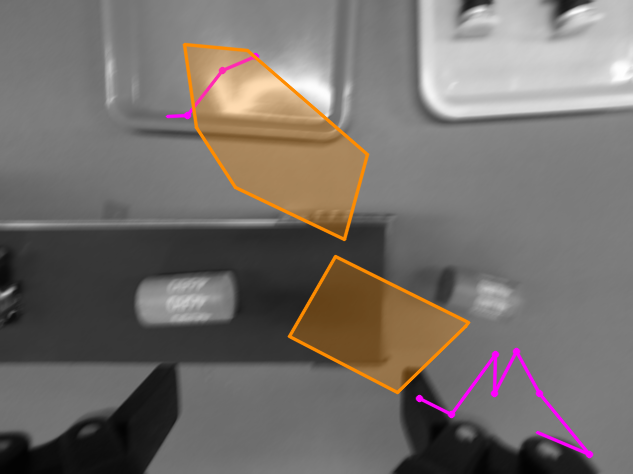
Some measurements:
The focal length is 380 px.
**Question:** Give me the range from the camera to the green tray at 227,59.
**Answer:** Roughly 400 millimeters from the viewpoint.

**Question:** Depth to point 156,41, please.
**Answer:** 396 millimeters from the camera.

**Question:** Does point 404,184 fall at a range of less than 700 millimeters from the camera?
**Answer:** yes

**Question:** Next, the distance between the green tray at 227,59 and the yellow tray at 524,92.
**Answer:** Estimated: 316 millimeters.

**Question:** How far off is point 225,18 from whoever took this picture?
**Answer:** Depth: 392 millimeters.

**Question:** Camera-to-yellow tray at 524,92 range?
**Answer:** 404 millimeters or so.

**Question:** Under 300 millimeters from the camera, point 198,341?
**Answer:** no

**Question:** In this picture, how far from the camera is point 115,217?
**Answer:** Roughly 437 millimeters.

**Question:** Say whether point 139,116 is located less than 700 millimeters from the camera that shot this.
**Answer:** yes

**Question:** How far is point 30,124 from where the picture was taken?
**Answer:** Close to 415 millimeters.

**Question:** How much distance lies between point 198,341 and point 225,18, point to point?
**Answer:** Around 335 millimeters, point to point.

